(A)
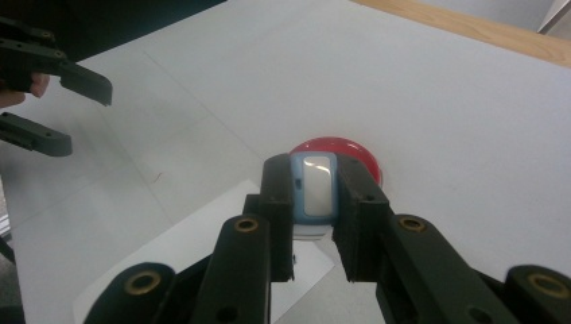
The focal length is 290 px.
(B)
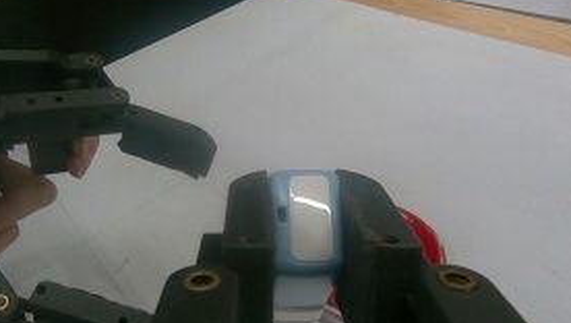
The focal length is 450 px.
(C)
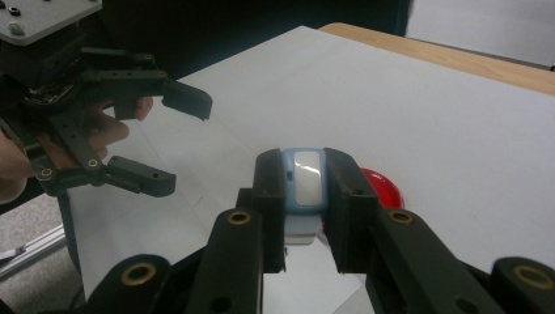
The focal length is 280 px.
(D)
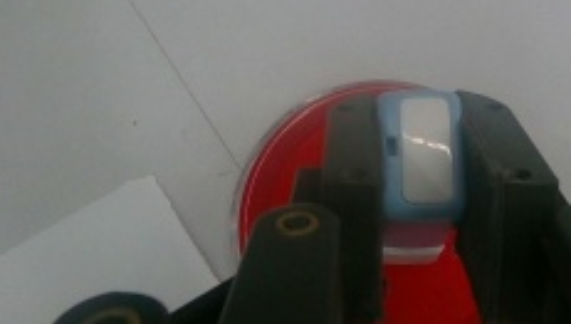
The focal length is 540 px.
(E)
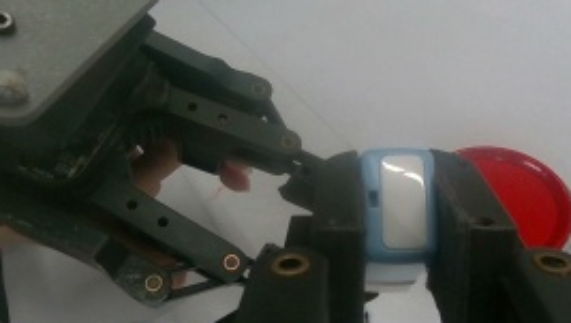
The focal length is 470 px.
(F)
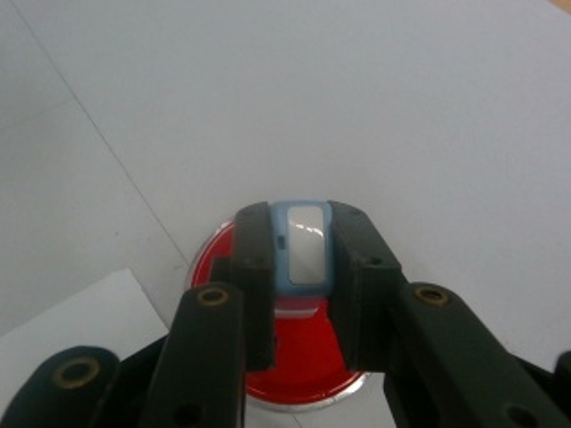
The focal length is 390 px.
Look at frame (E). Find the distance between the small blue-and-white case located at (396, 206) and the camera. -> 9.0 cm
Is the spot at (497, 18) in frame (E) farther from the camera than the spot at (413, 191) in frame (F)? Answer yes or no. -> Yes
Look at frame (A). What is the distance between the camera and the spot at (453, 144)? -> 24.8 cm
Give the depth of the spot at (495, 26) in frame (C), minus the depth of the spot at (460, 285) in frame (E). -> 127.0 cm
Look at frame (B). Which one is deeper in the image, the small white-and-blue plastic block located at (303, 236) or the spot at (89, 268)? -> The spot at (89, 268)
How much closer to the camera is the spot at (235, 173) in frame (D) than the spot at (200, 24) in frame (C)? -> 63.4 cm
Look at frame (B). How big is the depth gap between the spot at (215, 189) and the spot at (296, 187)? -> 22.8 cm
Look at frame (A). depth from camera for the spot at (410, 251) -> 6.1 cm
